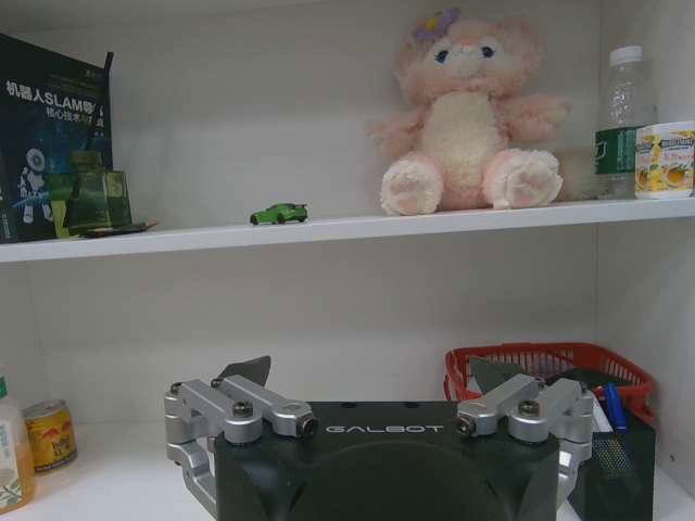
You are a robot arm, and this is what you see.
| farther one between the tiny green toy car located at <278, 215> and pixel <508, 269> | Pixel <508, 269> |
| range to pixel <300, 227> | 0.456 meters |
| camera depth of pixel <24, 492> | 0.565 meters |
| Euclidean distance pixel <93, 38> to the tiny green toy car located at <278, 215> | 0.465 meters |
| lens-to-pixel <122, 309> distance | 0.742 meters |
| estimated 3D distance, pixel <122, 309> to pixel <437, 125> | 0.603 meters |
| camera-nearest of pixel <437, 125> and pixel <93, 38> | Pixel <437, 125> |
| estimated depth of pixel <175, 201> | 0.705 meters |
